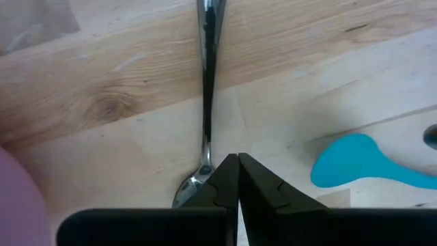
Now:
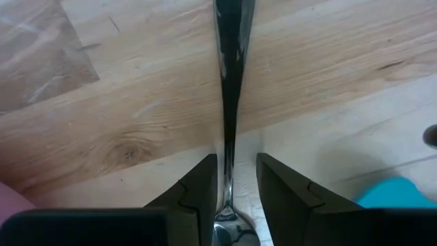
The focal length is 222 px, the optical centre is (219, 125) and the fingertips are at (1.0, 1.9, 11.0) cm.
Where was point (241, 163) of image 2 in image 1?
[218, 120]
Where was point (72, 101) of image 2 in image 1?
[51, 52]
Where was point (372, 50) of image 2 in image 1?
[339, 12]
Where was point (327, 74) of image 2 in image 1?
[299, 33]
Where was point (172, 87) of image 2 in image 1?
[153, 40]
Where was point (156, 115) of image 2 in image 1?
[137, 69]
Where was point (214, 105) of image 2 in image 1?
[194, 61]
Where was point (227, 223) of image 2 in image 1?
[203, 178]
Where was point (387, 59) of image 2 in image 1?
[353, 22]
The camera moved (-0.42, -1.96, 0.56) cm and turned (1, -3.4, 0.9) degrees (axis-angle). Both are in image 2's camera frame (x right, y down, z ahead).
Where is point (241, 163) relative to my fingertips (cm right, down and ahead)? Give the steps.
In image 1: (218, 120)
Lens distortion: small
With the camera's turn undone = (218, 120) rotated by (-1, 3.4, -0.9) degrees = (231, 124)
Parallax in y = 124 − 163 = -39 px
Pixels from centre = 124 − 125 = -1 px
Depth = (focal length × move down − pixels from centre × move ahead) ÷ parallax = (222 × (-1.96) − (-1) × 0.56) ÷ (-39) = (-435.12 − (-0.56)) ÷ (-39) = -434.56 ÷ (-39) = 11.1 cm
Right of the camera = (x − centre x) × depth ÷ focal length = (241 − 219) × 11.1 ÷ 222 = 1.1 cm
Down from the camera = (y − centre y) × depth ÷ focal length = (163 − 125) × 11.1 ÷ 222 = 1.9 cm
From the fingertips = (right, down, depth) − fingertips = (1.1, 1.9, 11.1) − (1.0, 1.9, 11.0) = (0.1, 0.0, 0.1) cm
Between the fingers? yes
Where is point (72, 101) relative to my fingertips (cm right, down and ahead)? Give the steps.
In image 1: (51, 52)
Lens distortion: small
With the camera's turn undone = (51, 52) rotated by (-1, 3.4, -0.9) degrees = (71, 62)
Parallax in y = 62 − 101 = -39 px
Pixels from centre = 62 − 125 = -63 px
Depth = (focal length × move down − pixels from centre × move ahead) ÷ parallax = (222 × (-1.96) − (-63) × 0.56) ÷ (-39) = (-435.12 − (-35.28)) ÷ (-39) = -399.84 ÷ (-39) = 10.3 cm
Right of the camera ≈ -7.0 cm
Down from the camera ≈ -1.1 cm
From the fingertips = (right, down, depth) − fingertips = (-7.0, -1.1, 10.3) − (1.0, 1.9, 11.0) = (-8.0, -3.0, -0.7) cm
Between the fingers? no
